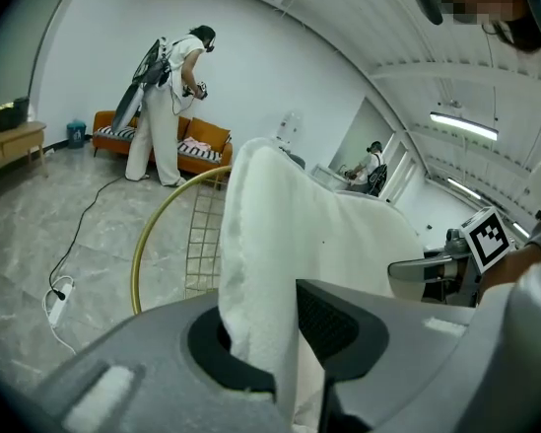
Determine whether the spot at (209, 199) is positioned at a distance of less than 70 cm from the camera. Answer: No
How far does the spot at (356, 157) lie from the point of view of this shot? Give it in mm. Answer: Approximately 2881 mm
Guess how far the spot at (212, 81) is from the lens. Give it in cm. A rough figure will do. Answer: Approximately 154 cm
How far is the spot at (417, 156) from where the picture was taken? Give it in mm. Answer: Approximately 3337 mm
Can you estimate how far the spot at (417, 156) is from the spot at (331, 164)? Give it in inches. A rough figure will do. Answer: Approximately 145 in
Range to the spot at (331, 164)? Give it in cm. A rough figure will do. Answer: Approximately 283 cm
